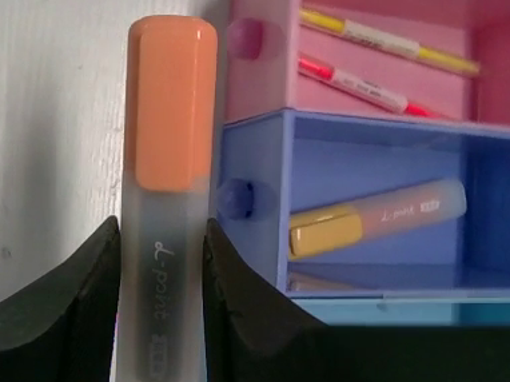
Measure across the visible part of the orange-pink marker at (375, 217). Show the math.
Real size ≈ 2.2 cm
Edge pixels: (370, 196), (380, 236)
Apparent size = √((380 - 370)² + (236 - 196)²) = 41 px
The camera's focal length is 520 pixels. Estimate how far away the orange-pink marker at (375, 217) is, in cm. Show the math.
Distance = focal length × real size / apparent size = 520 × 2.2 / 41 = 27.9 cm
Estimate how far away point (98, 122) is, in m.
0.256
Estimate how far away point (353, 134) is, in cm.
25.3
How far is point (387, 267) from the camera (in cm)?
28.3
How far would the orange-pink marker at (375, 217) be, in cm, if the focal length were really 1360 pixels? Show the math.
Distance = focal length × real size / apparent size = 1360 × 2.2 / 41 = 73.0 cm
